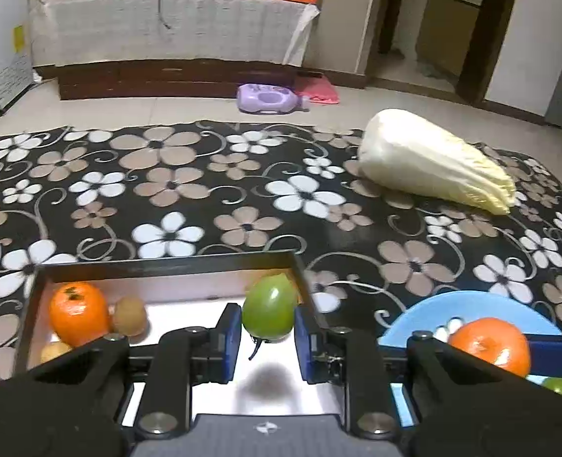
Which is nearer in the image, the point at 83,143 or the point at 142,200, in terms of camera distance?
the point at 142,200

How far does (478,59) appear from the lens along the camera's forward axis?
7.435 feet

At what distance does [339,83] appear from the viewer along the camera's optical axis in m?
2.110

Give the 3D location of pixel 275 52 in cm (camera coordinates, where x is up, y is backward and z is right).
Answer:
(80.8, -156.9, -2.2)

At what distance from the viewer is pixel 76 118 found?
1403 mm

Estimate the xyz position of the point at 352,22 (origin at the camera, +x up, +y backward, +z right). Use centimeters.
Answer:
(118.7, -187.0, 42.1)

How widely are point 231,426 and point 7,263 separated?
29.0cm

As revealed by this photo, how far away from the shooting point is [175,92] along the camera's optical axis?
1617mm

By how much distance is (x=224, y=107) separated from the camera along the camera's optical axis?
5.284 feet

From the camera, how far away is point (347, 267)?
0.307 m

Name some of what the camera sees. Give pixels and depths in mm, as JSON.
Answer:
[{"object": "covered cabinet", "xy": [169, 30], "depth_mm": 1408}, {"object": "purple container", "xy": [269, 98], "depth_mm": 1563}, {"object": "tray", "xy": [169, 265], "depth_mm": 227}, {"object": "green fruit", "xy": [269, 313], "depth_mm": 149}, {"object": "black floral tablecloth", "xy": [169, 183], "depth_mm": 360}, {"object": "pale napa cabbage", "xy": [435, 163], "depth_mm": 363}]

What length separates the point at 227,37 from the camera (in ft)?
4.869

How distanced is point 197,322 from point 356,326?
0.374 ft

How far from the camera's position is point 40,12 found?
145.3 cm

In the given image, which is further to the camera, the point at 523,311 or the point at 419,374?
the point at 523,311

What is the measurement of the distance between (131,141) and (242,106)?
4.073ft

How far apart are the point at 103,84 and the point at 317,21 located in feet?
3.946

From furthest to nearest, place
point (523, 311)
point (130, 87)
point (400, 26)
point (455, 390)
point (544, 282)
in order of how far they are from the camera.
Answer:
1. point (400, 26)
2. point (130, 87)
3. point (544, 282)
4. point (523, 311)
5. point (455, 390)
